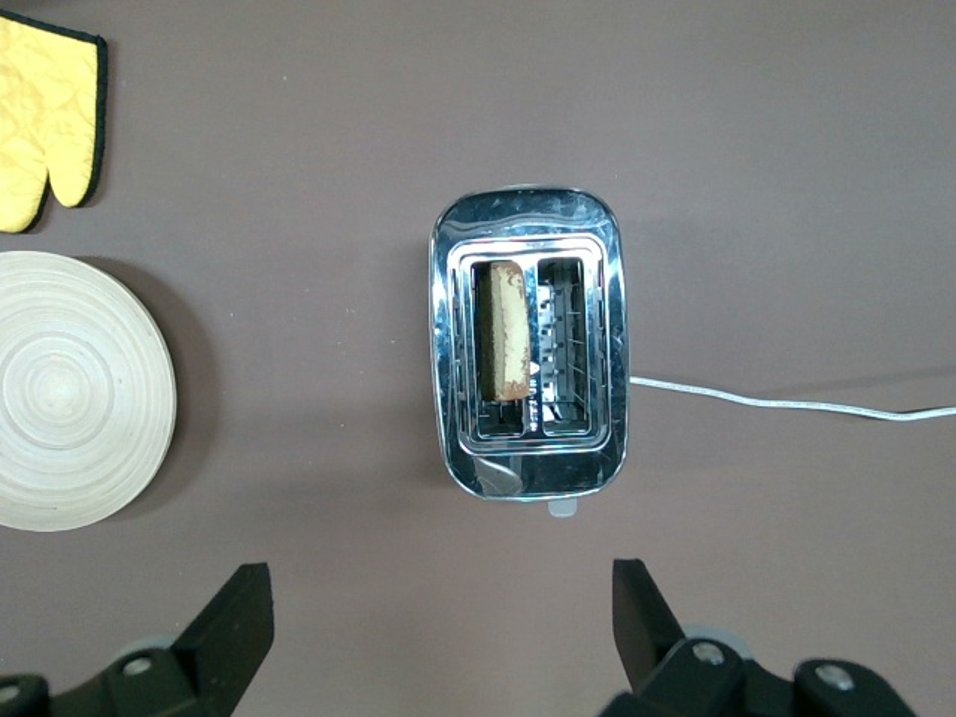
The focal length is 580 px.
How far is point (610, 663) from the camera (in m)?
0.66
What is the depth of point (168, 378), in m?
0.61
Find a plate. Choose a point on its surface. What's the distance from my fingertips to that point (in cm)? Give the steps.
Where the fingertips would meet: pixel (443, 571), depth ≈ 16.4 cm
Plate: pixel (87, 384), depth ≈ 63.4 cm
Ahead = object depth − fingertip depth = 63.4 − 16.4 = 47.0 cm
Right of the fingertips ≈ -42.6 cm
Down from the fingertips ≈ -3.3 cm
Straight-line distance = √(ahead² + right² + down²) = √(47.0² + (-42.6)² + (-3.3)²) = 63.5 cm
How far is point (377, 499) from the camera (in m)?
0.65
